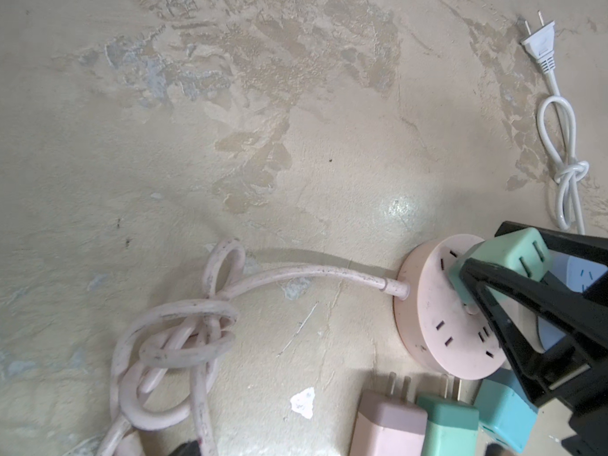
If the gripper slid straight sideways into the round pink socket, which side of the round pink socket, as the camera sees it, would take the hit, left or right? left
Would you disagree or agree with calling it a mistake to say the round pink socket is left of the gripper from the camera's view? agree
